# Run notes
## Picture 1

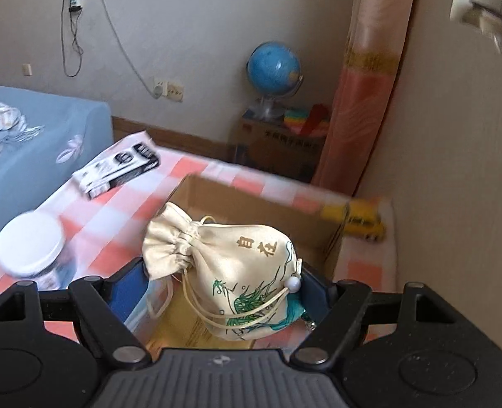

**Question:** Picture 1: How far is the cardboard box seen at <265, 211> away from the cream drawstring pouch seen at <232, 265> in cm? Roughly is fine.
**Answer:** About 30 centimetres.

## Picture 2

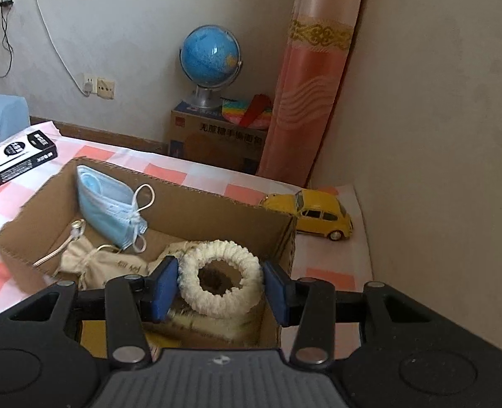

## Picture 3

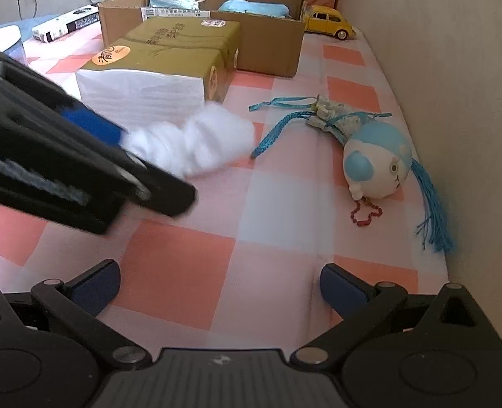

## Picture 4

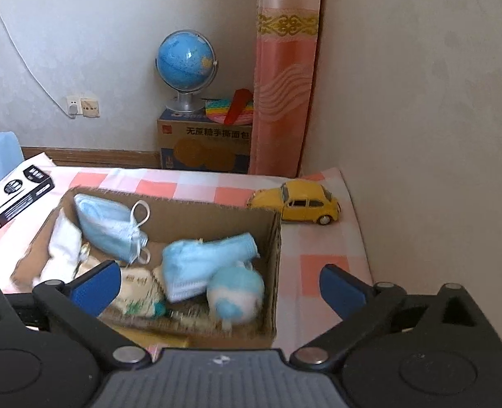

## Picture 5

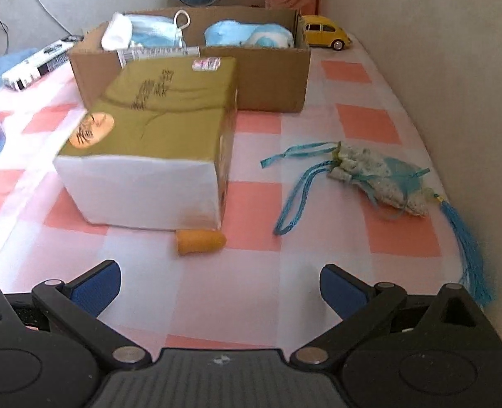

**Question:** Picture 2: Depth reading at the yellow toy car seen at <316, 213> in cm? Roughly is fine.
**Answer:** Roughly 35 centimetres.

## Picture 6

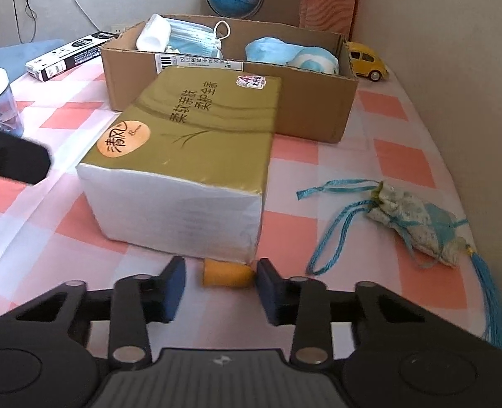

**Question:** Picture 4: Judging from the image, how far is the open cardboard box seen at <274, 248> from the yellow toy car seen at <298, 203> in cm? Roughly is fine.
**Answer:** Looks like 11 centimetres.

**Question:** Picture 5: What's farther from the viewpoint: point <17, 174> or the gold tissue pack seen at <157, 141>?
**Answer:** point <17, 174>

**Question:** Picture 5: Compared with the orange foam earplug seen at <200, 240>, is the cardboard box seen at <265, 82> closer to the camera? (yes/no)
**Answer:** no

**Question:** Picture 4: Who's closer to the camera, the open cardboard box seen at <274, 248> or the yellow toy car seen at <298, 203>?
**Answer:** Pretty sure it's the open cardboard box.

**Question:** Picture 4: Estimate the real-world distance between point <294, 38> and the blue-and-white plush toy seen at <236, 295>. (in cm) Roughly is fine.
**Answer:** 63 centimetres

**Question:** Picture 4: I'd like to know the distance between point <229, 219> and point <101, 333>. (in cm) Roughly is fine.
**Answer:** Somewhere around 25 centimetres.

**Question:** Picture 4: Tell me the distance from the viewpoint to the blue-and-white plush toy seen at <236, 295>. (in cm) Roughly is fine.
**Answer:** It's 23 centimetres away.

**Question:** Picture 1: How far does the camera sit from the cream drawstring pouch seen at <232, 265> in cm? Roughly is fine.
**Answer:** Approximately 13 centimetres.

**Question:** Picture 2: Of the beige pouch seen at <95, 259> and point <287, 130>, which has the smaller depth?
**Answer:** The beige pouch seen at <95, 259> is nearer.

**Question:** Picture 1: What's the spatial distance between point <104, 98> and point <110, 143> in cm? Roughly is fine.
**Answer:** It comes to 73 centimetres.

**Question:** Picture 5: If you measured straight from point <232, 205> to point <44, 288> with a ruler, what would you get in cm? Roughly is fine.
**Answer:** Close to 14 centimetres.

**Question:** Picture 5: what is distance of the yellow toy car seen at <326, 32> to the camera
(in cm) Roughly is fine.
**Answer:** Roughly 38 centimetres from the viewpoint.

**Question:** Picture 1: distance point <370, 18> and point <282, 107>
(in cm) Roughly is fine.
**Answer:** Roughly 62 centimetres.

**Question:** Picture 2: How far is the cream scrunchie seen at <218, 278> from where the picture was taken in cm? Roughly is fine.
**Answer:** The camera is 25 centimetres from the cream scrunchie seen at <218, 278>.

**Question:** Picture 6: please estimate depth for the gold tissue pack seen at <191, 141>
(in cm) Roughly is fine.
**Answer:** It's about 15 centimetres away.

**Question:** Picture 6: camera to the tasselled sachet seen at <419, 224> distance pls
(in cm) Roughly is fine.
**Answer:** Approximately 18 centimetres.

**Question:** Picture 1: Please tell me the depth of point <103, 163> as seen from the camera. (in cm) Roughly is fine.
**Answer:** It's about 51 centimetres away.

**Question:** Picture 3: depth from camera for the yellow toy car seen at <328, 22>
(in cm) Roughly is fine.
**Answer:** Roughly 40 centimetres.

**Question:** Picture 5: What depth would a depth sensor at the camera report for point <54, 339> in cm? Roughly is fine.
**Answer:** Depth: 5 centimetres.

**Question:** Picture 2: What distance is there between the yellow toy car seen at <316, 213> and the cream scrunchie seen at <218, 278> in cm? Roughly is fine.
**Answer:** About 15 centimetres, straight-line.

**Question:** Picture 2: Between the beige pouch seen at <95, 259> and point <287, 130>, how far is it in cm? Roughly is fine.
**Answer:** It comes to 62 centimetres.

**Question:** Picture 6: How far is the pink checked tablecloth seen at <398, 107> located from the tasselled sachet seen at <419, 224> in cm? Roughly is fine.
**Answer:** 22 centimetres or so.

